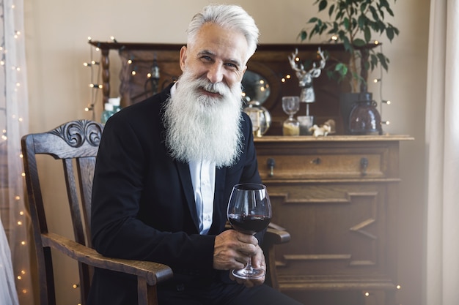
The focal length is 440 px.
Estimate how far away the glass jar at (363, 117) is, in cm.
258.2
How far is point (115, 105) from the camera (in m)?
2.736
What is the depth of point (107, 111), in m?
2.686
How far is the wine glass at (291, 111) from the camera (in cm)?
262.3
